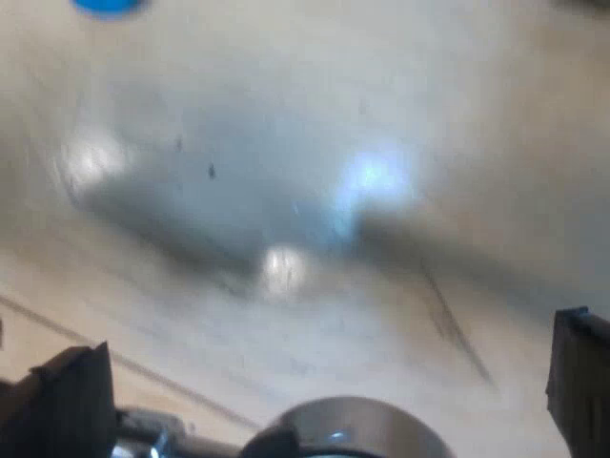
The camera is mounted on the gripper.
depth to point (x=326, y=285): 299 millimeters
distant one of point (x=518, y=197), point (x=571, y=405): point (x=518, y=197)
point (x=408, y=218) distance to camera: 284 millimeters
